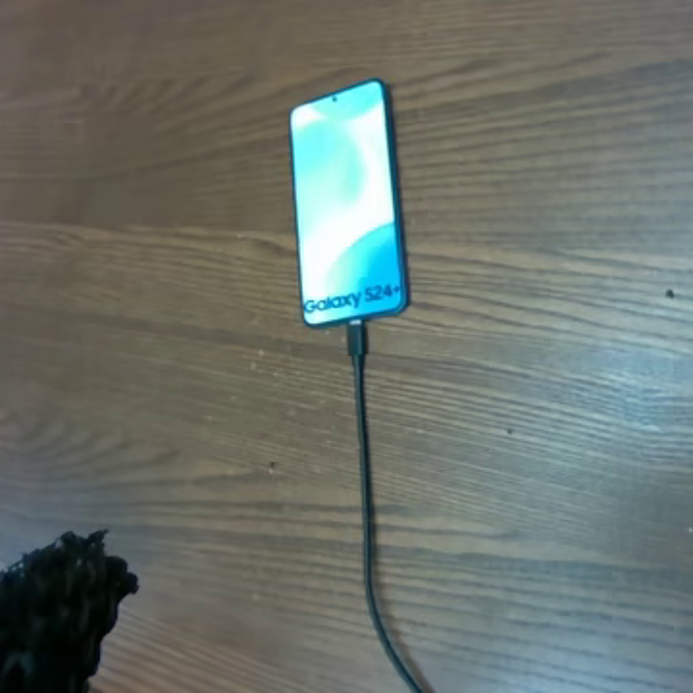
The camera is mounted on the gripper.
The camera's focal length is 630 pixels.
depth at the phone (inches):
16
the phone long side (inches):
6
